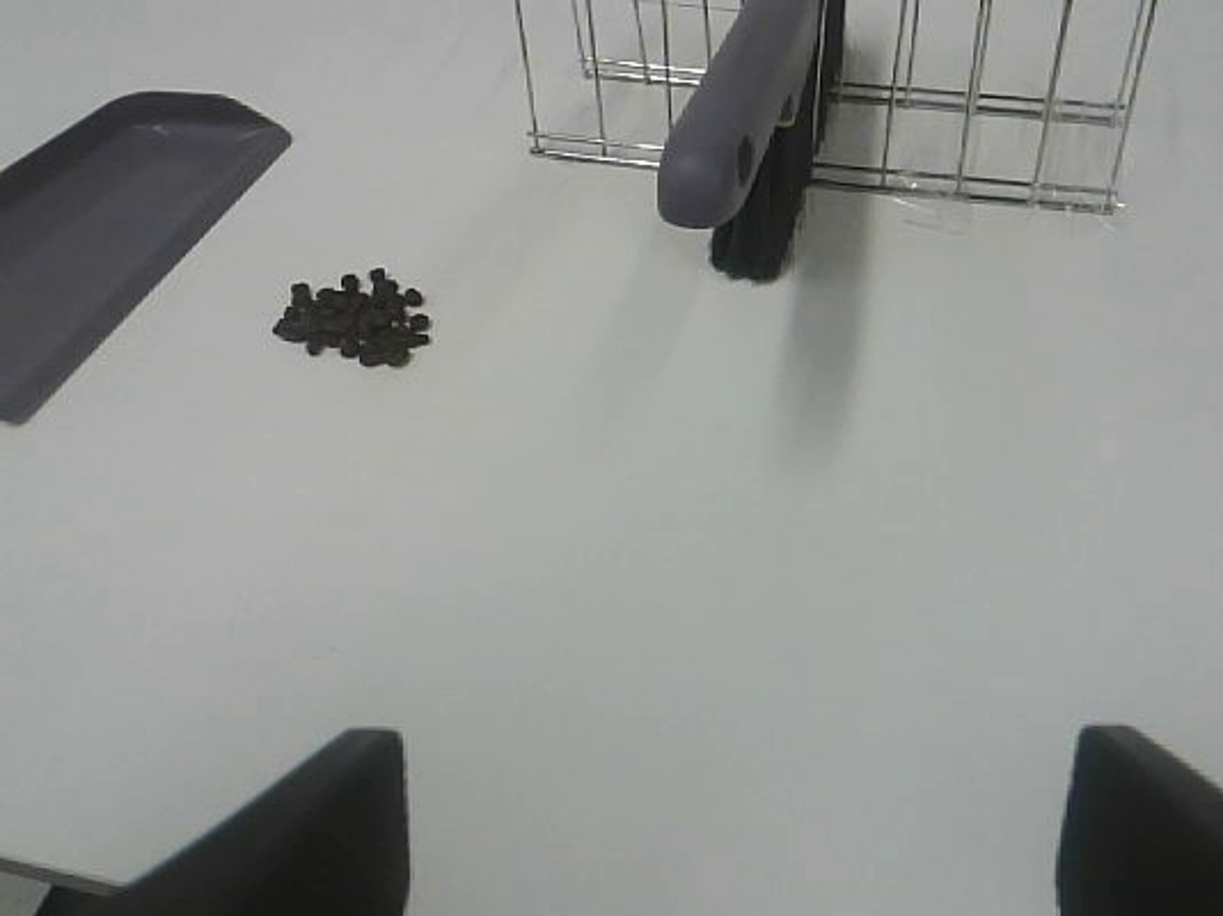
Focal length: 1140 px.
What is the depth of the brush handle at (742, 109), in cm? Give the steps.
True size ≈ 2.8 cm
Edges: (699, 85), (773, 127)
Size in pixels = √((773 − 699)² + (127 − 85)²) = 85 px
Depth = focal length × true size / size in pixels = 1140 × 2.8 / 85 = 37.6 cm
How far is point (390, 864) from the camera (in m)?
0.112
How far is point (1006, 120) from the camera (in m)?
0.617
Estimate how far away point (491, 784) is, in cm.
37.8
